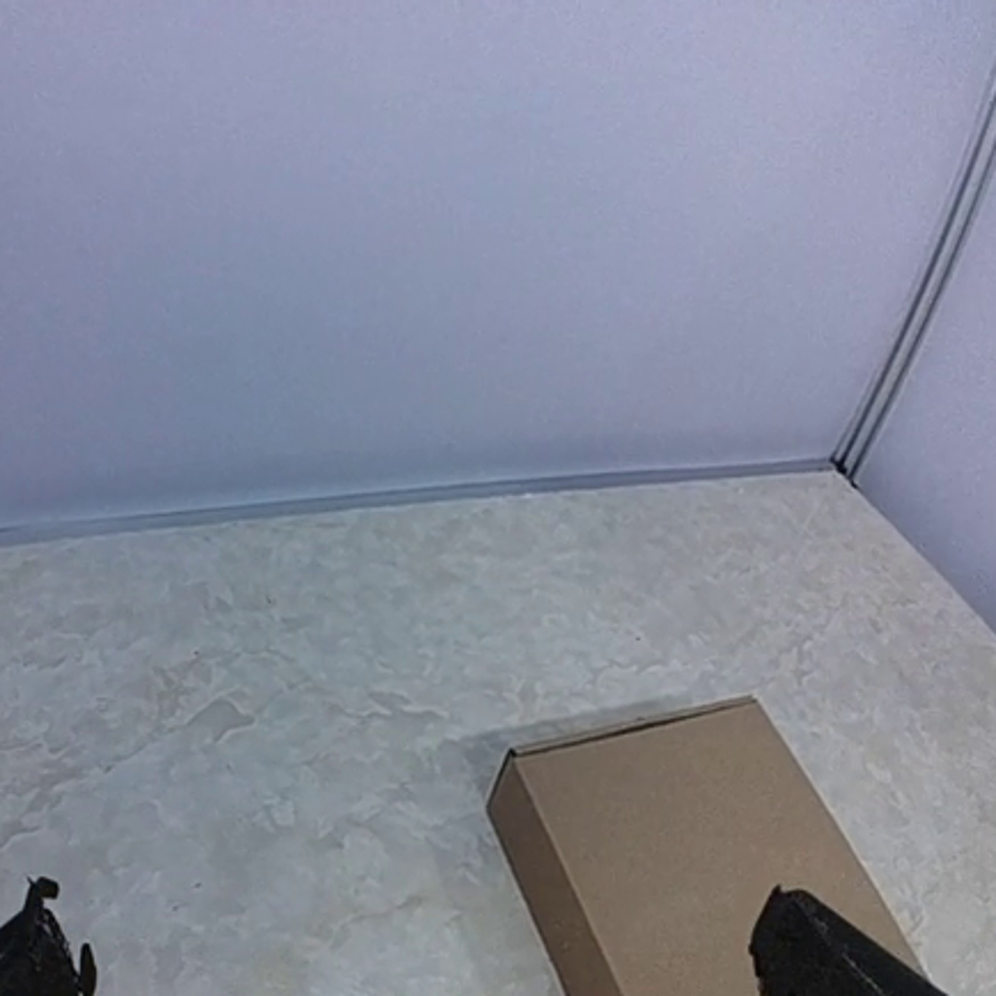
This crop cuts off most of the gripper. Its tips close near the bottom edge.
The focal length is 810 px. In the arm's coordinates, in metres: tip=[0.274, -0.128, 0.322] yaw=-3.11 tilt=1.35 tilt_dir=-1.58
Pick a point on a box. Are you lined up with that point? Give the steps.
Box: at (648, 836)
Going straight down, the gripper lands: below the image
Error right in the image ≈ 0.175 m
Error up in the image ≈ 0.177 m
Image right, in the arm's axes = (cos(yaw), sin(yaw)) = (cos(-3.11), sin(-3.11)) = (-1.000, -0.032)
Image up, in the arm's axes = (-sin(yaw), cos(yaw)) = (0.032, -1.000)
Move = error right × image right + error up × image up = 0.175 × (-1.000, -0.032) + 0.177 × (0.032, -1.000) = (-0.169, -0.183) m
Goal = tip + move = (0.274, -0.128) + (-0.169, -0.183) = (0.105, -0.311) m
Length of the move = √((-0.169)² + (-0.183)²) = 0.249 m
Lined up (within 0.02 m)? 0.249 ≥ 0.02, so no
